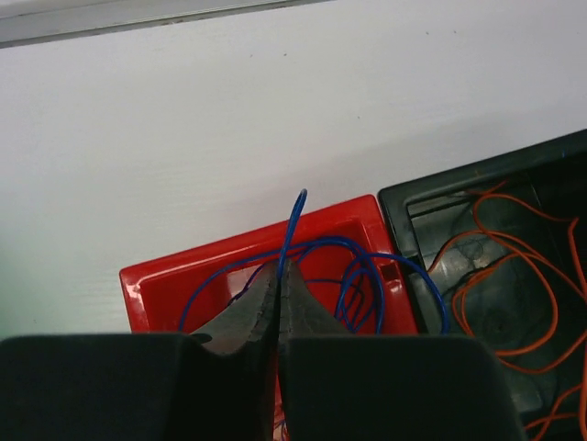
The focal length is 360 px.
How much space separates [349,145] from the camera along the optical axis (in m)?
0.239

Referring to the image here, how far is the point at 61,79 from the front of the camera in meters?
0.261

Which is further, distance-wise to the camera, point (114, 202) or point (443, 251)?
point (114, 202)

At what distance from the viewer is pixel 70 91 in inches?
10.23

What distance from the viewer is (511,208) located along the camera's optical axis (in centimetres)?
22.2

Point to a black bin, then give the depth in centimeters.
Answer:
(431,197), 15.4 centimeters

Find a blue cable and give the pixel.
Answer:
(295,216)

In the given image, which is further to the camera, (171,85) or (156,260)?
(171,85)

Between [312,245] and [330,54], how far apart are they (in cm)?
15.4

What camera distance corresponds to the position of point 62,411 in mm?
30

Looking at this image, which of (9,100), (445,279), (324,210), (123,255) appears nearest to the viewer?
(324,210)

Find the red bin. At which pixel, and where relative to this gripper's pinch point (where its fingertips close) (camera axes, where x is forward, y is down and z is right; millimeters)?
[184, 277], offset (10, 4, -43)

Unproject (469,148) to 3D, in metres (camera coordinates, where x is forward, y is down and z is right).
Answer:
(0.233, -0.048, 0.113)

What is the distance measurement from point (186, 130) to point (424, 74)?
6.51 inches

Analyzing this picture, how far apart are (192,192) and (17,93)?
155mm

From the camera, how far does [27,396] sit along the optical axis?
31 mm

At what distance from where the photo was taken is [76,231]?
0.246m

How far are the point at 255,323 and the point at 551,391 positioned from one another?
21.3 centimetres

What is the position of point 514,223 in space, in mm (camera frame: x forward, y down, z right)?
(221, 0, 135)

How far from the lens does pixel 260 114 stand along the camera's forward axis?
24.7 cm
